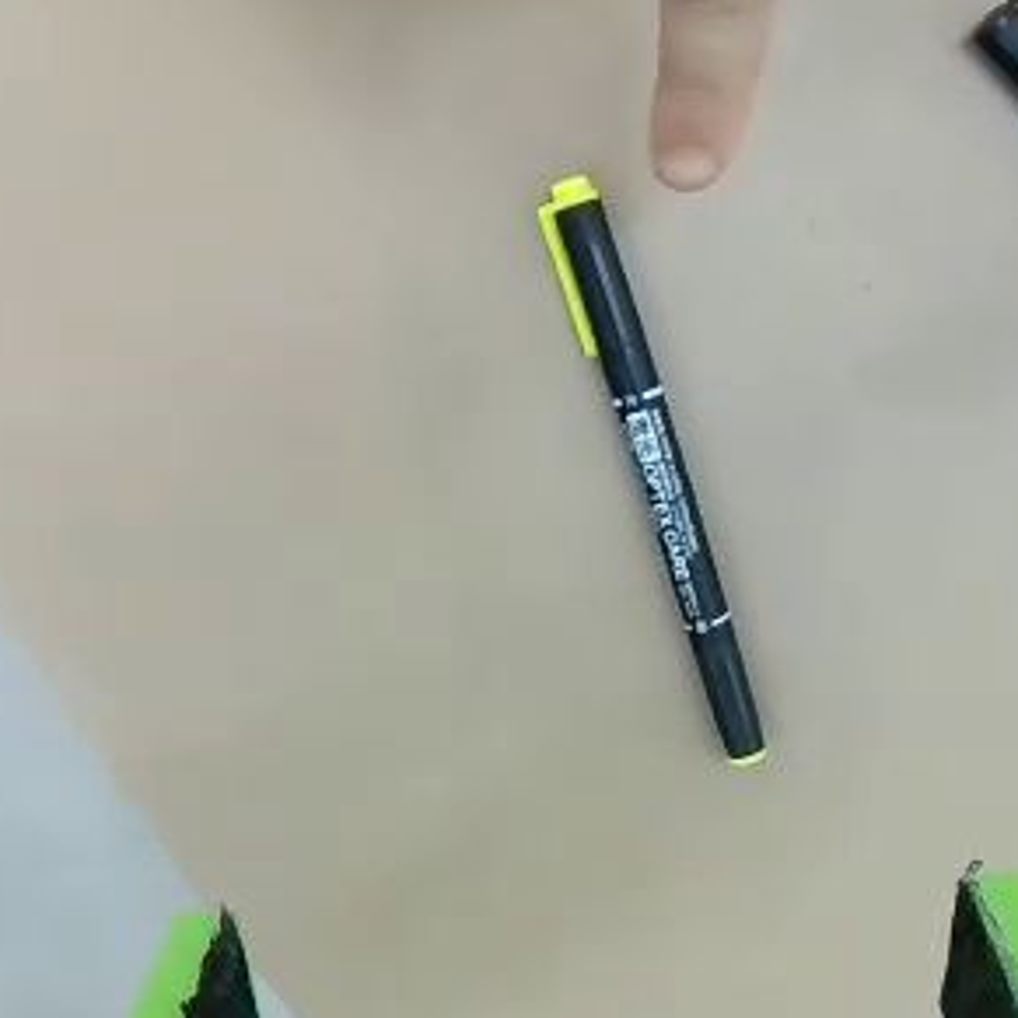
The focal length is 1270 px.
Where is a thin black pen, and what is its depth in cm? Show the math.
Pixel: (655, 463)
Endpoints: (560, 180), (746, 763)
Size in the image = sqrt((746 - 560)**2 + (763 - 180)**2) = 612 px
True size ~ 13.4 cm
Distance from the camera = focal length * true size / size in the image = 1270 * 13.4 / 612 = 27.8 cm
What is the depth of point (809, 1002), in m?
0.298
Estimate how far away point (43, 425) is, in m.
0.269
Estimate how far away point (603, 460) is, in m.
0.274
